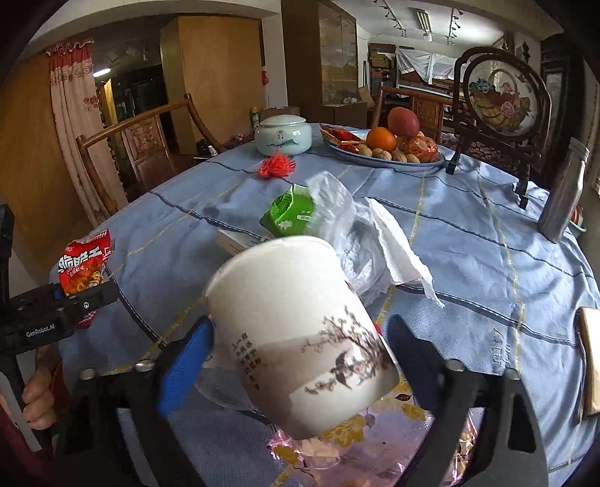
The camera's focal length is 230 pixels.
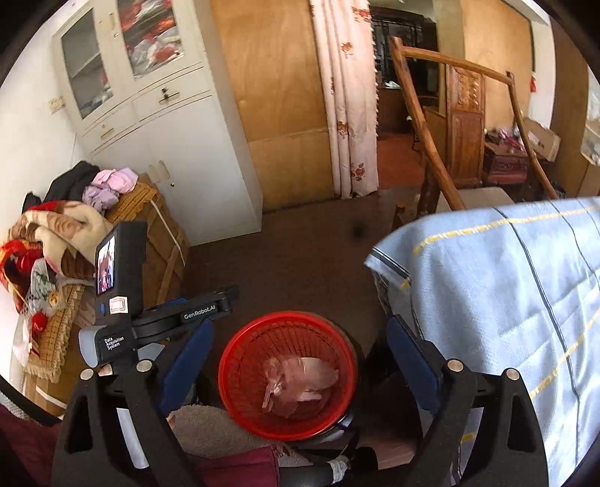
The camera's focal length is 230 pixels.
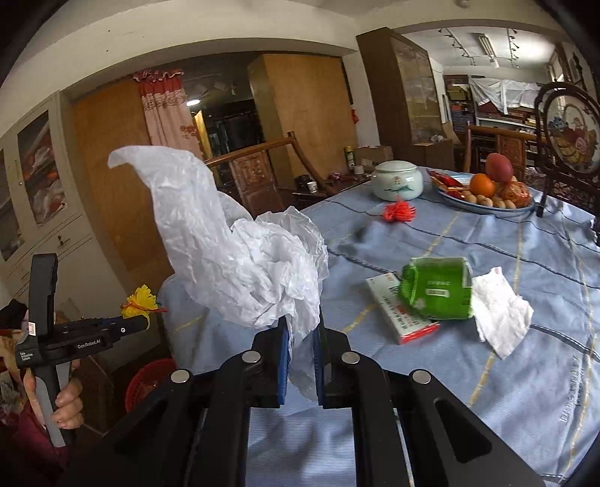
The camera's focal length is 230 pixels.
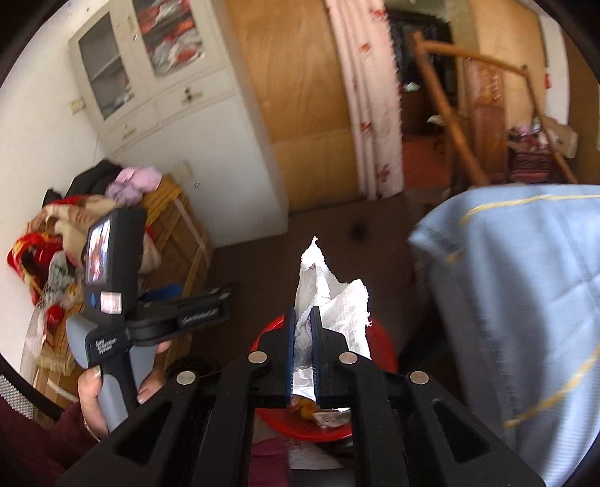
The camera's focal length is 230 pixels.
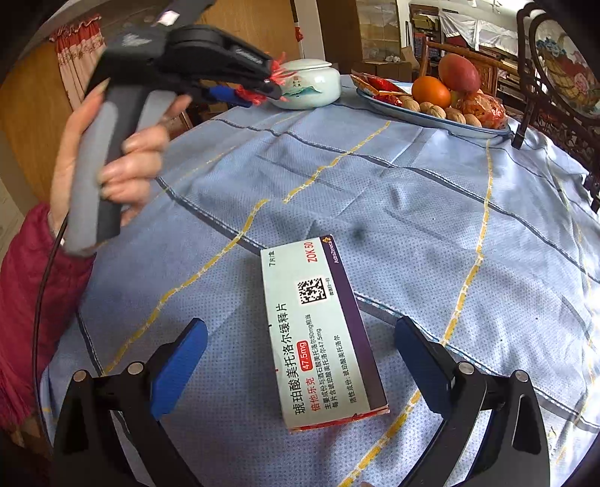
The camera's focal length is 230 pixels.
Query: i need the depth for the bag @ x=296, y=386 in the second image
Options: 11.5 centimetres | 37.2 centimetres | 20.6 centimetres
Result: 37.2 centimetres
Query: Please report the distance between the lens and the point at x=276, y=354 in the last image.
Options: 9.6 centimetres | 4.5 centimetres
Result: 9.6 centimetres
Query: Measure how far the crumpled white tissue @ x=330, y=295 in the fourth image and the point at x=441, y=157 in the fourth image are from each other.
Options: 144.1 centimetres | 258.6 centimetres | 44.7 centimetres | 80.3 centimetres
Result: 258.6 centimetres
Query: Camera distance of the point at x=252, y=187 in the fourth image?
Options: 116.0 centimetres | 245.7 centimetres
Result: 116.0 centimetres
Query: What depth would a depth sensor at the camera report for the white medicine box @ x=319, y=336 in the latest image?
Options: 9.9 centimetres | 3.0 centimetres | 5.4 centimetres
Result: 9.9 centimetres
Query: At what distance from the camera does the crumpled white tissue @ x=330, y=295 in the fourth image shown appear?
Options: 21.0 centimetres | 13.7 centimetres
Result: 13.7 centimetres
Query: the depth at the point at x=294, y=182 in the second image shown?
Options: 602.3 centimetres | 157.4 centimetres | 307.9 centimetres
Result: 157.4 centimetres
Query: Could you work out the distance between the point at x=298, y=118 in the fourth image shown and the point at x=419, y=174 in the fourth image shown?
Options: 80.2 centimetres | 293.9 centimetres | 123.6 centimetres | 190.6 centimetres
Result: 123.6 centimetres
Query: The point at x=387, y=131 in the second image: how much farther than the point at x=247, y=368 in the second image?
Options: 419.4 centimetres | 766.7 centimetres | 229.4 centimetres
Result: 229.4 centimetres
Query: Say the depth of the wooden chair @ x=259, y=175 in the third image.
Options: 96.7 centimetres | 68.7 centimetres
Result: 96.7 centimetres
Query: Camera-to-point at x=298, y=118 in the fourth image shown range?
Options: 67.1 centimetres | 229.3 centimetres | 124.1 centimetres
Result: 124.1 centimetres
